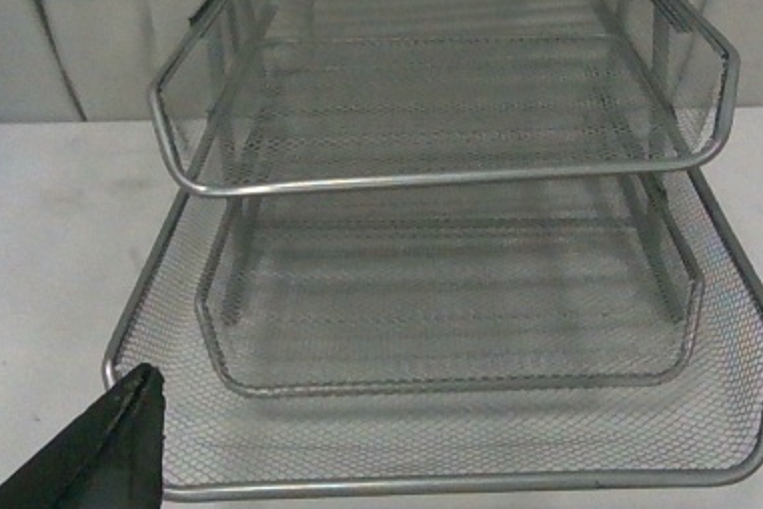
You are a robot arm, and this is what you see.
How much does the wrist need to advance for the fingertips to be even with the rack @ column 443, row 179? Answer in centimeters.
21.7 cm
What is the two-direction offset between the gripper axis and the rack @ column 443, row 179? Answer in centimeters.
right by 1.2 cm, then down by 9.5 cm
